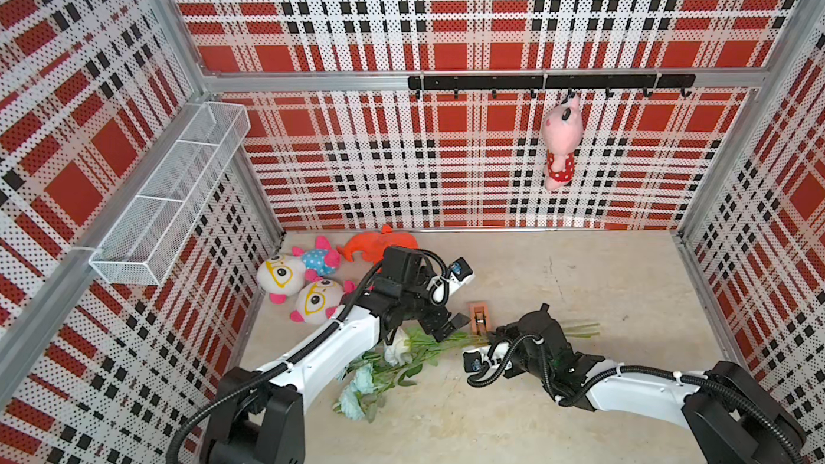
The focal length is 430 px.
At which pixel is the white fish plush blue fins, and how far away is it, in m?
(280, 275), 1.046 m
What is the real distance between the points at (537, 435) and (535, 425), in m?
0.020
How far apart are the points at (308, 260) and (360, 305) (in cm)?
53.7
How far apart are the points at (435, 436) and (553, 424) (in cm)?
24.5
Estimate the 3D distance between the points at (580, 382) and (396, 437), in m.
0.426
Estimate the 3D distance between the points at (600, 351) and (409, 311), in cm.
32.8
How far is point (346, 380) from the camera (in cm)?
85.4
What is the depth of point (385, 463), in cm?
84.1
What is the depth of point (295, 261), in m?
1.088
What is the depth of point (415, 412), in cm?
90.6
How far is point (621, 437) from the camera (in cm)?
87.7
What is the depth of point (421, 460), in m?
0.846
